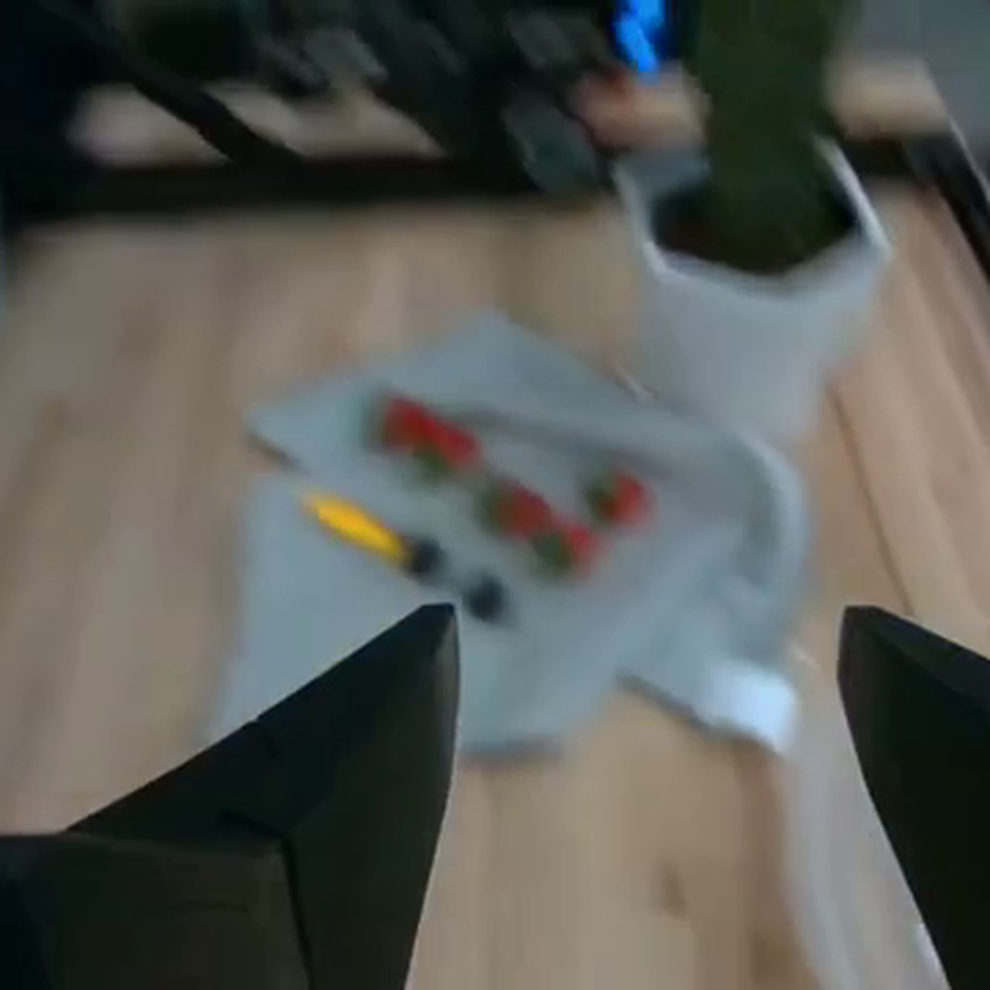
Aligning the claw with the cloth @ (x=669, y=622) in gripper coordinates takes 3.1 cm to the right and 17.2 cm down.
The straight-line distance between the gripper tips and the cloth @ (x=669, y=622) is 36.4 cm.
